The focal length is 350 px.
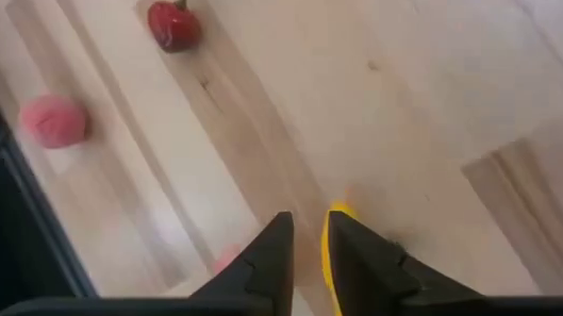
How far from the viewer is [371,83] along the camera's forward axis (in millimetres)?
140

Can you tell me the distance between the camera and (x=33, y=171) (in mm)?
237

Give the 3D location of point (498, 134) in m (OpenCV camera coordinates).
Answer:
(0.078, -0.008, 0.125)

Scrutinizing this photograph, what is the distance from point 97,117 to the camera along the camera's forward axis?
205mm

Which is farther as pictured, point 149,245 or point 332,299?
point 149,245

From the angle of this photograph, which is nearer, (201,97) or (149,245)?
(201,97)

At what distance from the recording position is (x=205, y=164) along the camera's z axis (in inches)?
7.03

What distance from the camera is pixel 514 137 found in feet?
0.40

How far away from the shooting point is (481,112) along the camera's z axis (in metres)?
0.13

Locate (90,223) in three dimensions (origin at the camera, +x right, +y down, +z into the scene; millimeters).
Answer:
(-125, 43, 223)

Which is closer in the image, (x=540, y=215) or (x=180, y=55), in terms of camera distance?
(x=540, y=215)

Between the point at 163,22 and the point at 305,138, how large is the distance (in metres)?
0.08

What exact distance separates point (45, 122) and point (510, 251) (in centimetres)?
23.0

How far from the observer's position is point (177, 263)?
0.20 meters

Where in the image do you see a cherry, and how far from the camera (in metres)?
(172,25), 0.155 metres

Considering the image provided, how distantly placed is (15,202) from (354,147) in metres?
0.26

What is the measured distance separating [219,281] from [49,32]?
221mm

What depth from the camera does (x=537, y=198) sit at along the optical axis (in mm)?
123
